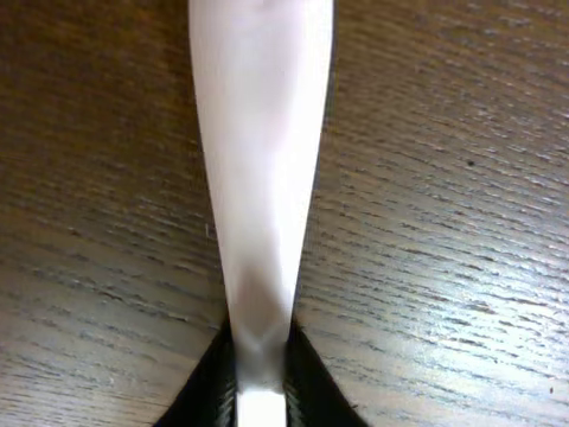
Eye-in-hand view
[request] What's the range from the camera to the white utensil located at (262, 141)? I need it in m.
[reply] around 0.068 m
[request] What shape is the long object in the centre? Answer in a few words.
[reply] Long and narrow, tapering toward the bottom
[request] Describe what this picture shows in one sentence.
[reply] A long, smooth, tapering object runs down the middle of the view above a brown wood-grain surface, with two dark gripper tips near the bottom edge.
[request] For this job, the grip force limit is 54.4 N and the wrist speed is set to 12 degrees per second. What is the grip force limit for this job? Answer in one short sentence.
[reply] The grip force limit is 54.4 N.
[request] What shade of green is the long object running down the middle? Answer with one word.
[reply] White
